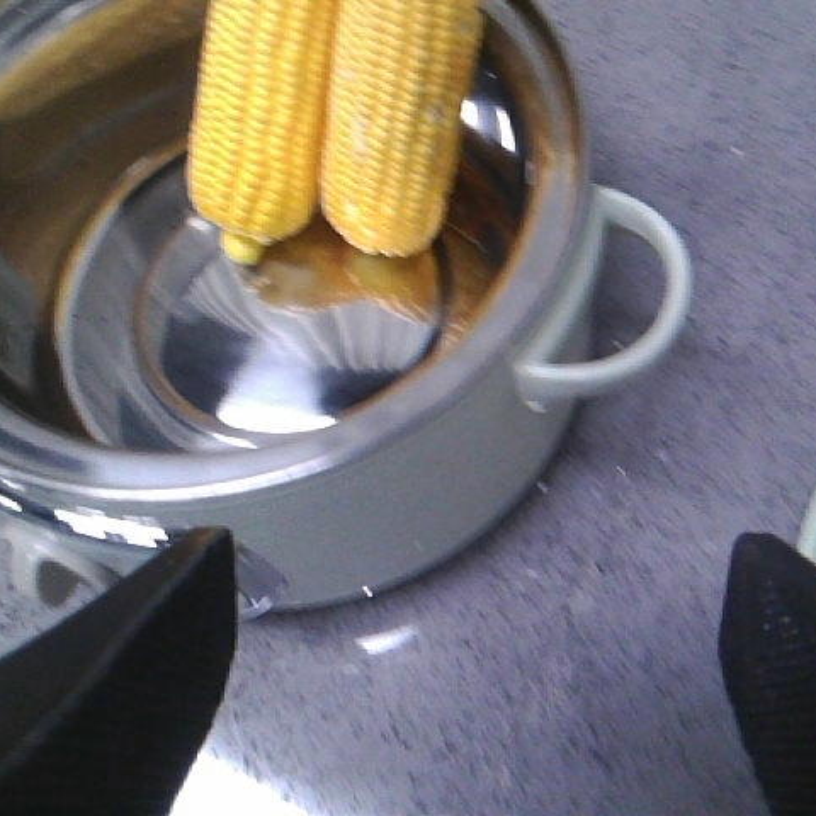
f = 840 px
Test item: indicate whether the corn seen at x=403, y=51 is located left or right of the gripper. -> That's left.
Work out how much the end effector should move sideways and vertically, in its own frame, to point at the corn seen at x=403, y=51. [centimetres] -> It's 2.8 centimetres to the left and 7.4 centimetres up.
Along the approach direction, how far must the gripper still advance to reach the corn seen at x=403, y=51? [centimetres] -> 19.0 centimetres from the fingertips.
